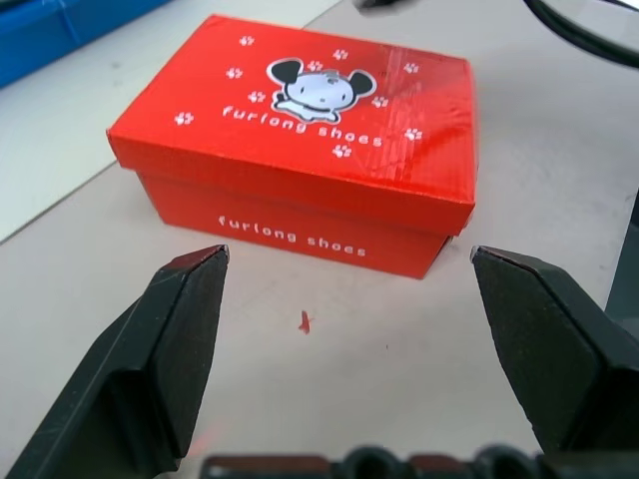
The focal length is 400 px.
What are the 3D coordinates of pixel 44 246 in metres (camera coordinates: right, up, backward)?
(-0.194, -0.005, -0.276)

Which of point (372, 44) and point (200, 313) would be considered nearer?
point (200, 313)

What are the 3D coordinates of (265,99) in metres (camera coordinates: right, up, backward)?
(-0.033, 0.087, -0.243)

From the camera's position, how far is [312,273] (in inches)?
10.60

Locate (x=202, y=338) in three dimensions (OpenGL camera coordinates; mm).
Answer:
(-24, -21, -82)

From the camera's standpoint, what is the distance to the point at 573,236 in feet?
0.971

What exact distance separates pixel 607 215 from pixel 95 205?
0.403 metres

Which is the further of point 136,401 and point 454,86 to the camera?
point 454,86

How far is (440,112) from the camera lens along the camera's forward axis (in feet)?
0.808

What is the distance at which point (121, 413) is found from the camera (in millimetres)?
61

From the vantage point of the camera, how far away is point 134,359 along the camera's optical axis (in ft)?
0.197

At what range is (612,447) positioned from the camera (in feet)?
0.201

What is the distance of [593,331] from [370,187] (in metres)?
0.150

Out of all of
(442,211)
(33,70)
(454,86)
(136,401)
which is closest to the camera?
(136,401)

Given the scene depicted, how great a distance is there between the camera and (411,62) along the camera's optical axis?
279 mm

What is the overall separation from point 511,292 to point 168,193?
22.2cm

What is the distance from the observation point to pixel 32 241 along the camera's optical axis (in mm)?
278

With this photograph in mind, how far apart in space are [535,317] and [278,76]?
0.758 feet

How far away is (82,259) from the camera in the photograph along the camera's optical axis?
10.63 inches

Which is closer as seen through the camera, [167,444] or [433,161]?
[167,444]

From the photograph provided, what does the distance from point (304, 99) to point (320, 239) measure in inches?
3.51

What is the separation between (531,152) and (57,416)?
0.386m

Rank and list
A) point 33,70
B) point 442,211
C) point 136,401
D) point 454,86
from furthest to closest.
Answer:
point 33,70
point 454,86
point 442,211
point 136,401
